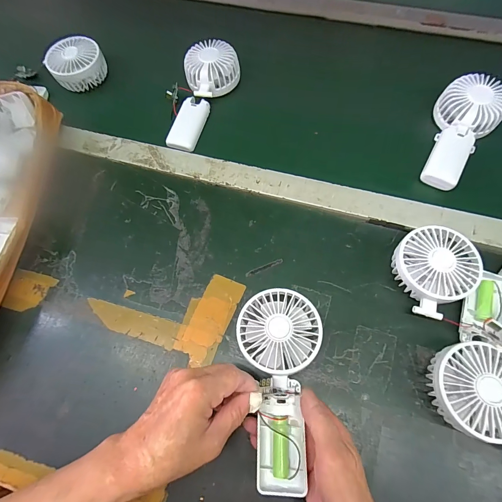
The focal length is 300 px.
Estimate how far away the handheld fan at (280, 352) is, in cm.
30.2
